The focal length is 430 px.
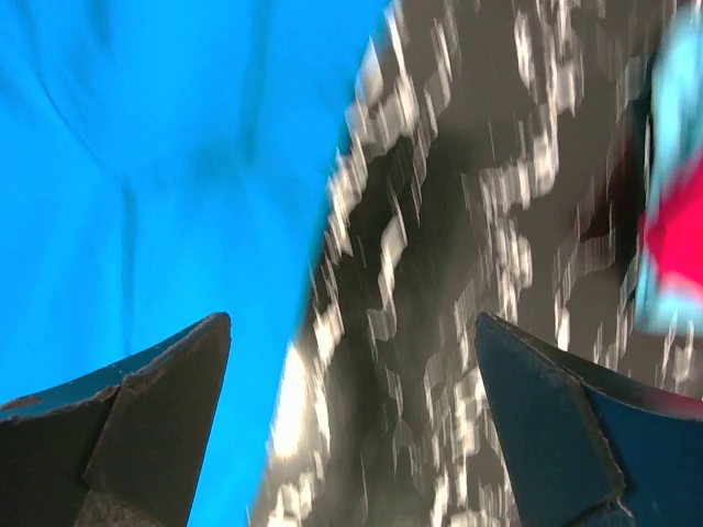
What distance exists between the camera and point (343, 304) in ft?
0.965

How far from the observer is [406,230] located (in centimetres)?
29.2

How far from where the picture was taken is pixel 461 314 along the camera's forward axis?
30.7 centimetres

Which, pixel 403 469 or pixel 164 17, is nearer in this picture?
pixel 164 17

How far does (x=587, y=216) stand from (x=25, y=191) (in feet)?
1.195

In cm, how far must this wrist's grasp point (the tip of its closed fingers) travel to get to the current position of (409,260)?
15.3

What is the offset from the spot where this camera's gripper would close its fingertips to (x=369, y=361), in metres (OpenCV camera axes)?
(0.011, 0.047, 0.154)

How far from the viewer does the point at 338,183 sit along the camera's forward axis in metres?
0.280

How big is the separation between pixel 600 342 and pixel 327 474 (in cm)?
22.8

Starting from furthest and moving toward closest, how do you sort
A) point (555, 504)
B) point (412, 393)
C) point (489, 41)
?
point (412, 393), point (489, 41), point (555, 504)

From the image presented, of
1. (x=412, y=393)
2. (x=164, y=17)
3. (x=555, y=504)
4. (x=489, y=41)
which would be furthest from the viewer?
(x=412, y=393)

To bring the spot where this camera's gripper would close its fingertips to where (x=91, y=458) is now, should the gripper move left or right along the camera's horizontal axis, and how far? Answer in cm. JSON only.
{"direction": "left", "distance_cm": 4.2}

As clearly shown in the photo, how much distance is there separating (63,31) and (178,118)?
0.075 meters

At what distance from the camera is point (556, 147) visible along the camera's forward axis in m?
0.296

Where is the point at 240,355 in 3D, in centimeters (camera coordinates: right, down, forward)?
(-7.7, 5.8, 28.4)

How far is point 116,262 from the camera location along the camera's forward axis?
0.863ft

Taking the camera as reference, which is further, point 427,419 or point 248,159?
point 427,419

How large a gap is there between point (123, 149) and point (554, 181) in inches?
11.06

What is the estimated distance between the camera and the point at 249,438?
29.6cm

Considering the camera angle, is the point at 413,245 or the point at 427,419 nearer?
the point at 413,245

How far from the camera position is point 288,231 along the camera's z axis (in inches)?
10.78

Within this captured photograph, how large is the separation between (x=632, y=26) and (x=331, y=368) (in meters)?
0.312

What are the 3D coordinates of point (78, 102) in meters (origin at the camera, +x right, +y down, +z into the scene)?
(-0.160, -0.095, 0.245)

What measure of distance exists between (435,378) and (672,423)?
0.863 feet

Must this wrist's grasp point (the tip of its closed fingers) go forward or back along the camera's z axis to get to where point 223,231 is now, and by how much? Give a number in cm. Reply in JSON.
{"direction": "forward", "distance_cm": 11.9}

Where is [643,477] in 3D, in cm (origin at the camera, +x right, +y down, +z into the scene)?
(4.2, 3.0, 6.2)

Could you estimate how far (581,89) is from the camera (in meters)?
0.292
